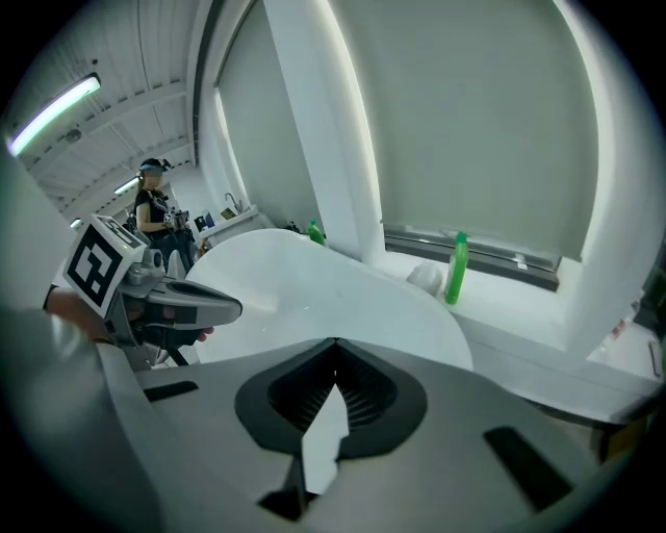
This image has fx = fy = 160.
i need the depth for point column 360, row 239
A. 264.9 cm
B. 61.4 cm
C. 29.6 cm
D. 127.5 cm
B
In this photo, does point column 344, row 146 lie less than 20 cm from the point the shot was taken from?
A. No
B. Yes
A
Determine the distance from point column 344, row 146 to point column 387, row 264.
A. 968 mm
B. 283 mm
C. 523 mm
C
